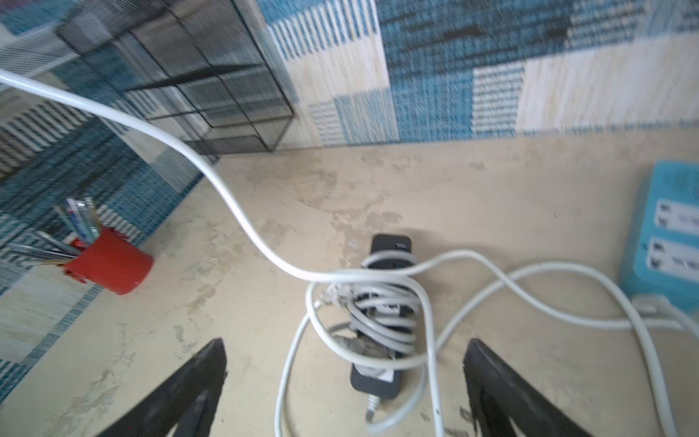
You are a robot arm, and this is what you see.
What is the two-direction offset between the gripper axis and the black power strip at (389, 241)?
The gripper should go 52 mm to the right and 74 mm down.
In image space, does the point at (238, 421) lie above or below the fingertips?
The point at (238, 421) appears below the fingertips in the picture.
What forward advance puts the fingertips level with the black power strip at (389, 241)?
197 mm or so.
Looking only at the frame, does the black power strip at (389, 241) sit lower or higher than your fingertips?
In the frame, the black power strip at (389, 241) appears higher than the fingertips.
